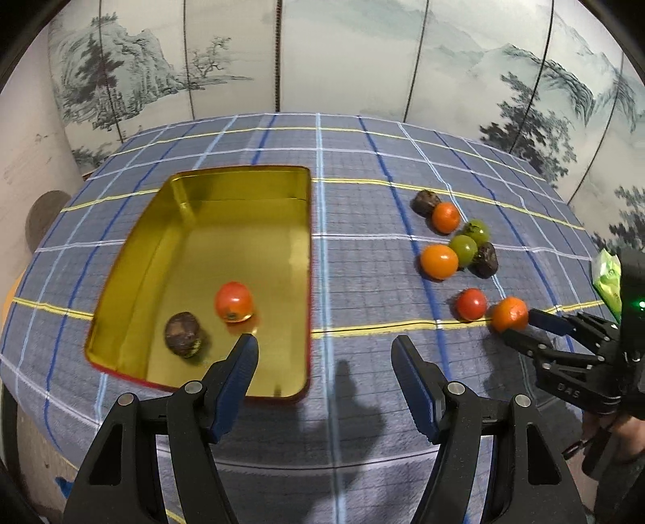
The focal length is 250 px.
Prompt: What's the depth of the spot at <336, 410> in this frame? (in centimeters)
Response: The depth is 15.8 centimeters.

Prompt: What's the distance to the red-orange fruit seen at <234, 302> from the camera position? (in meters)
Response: Maybe 0.175 meters.

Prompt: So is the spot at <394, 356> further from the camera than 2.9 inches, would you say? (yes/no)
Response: yes

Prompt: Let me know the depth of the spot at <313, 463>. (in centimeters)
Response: That's 13.2 centimeters.

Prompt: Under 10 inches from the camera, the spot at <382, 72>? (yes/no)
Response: no

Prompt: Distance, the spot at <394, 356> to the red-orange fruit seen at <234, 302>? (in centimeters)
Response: My estimate is 12.2 centimeters.

